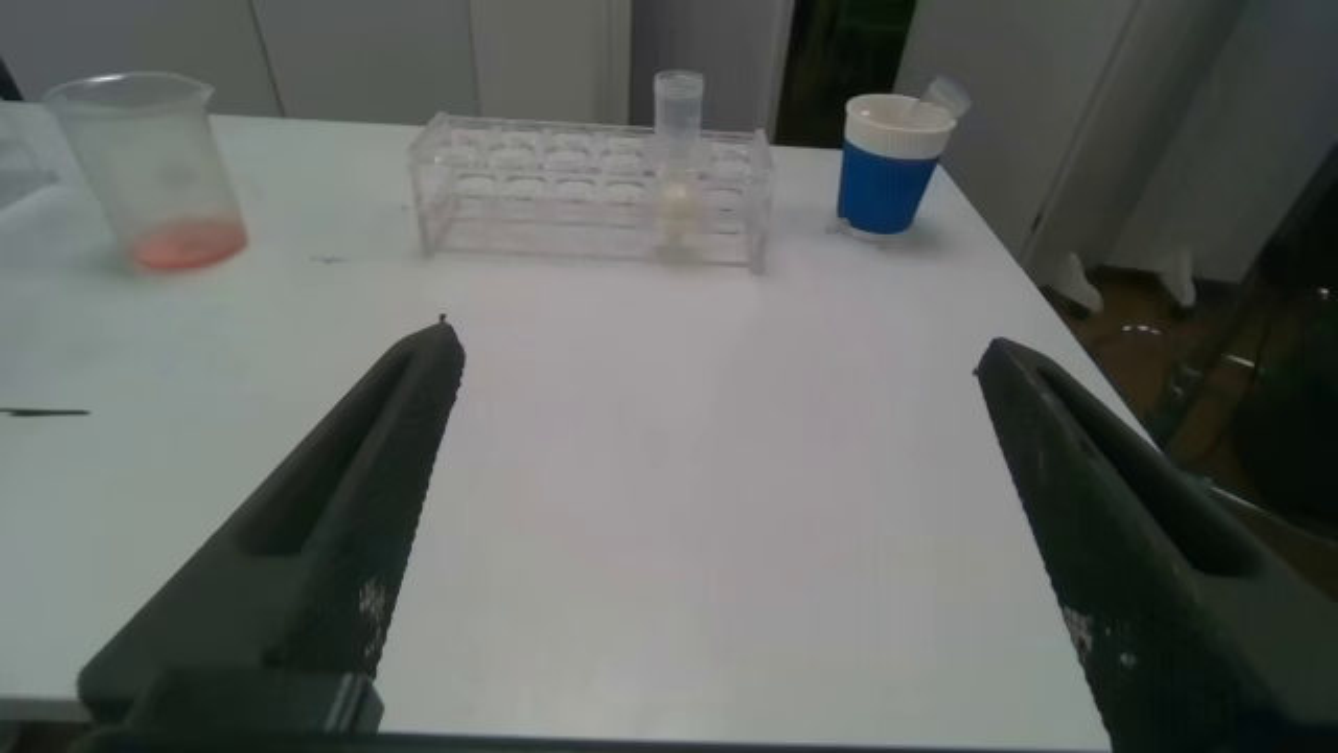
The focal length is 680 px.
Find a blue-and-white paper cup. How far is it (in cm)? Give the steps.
Pixel: (900, 126)
Endpoints: (890, 232), (902, 97)
Span in pixels = sqrt((902 - 890)^2 + (232 - 97)^2) = 136 px
Real span: about 10.0 cm
Depth = focal length * real span / span in pixels = 680 * 10.0 / 136 = 50.0 cm
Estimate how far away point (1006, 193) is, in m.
1.531
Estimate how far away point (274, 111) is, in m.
1.339
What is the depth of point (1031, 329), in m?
0.439
